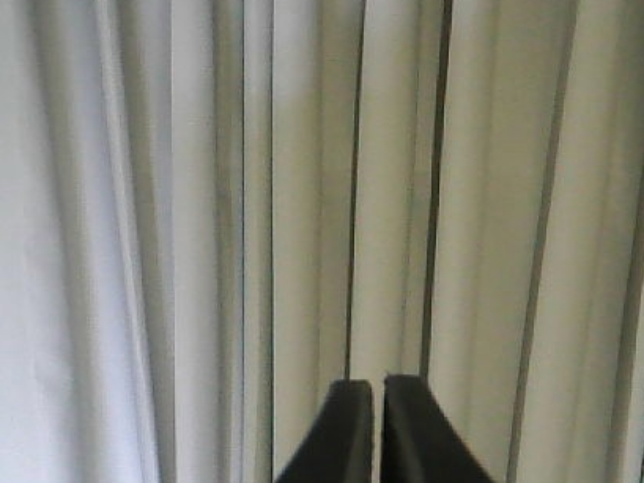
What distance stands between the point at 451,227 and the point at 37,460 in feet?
1.963

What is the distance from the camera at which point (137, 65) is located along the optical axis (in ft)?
3.226

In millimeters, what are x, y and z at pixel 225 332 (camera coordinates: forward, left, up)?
(1111, 134, -129)

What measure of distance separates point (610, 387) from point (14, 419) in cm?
78.9

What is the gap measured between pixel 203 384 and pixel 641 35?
740mm

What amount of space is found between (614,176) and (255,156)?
47.3 cm

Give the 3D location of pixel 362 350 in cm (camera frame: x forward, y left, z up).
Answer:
(106.2, -5.7, -14.9)

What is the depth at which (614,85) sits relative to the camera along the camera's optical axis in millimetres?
957

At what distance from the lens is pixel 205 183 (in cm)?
101.4

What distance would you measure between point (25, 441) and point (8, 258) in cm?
23.1

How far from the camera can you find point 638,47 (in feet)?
3.174

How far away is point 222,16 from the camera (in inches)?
38.42

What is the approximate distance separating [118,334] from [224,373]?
0.515 ft

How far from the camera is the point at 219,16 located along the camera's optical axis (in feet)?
3.204

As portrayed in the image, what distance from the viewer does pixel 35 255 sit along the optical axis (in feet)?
3.163

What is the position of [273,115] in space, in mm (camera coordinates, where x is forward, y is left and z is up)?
(971, 59, 156)

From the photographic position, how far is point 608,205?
1.024 metres

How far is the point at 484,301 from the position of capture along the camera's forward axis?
105.3 cm
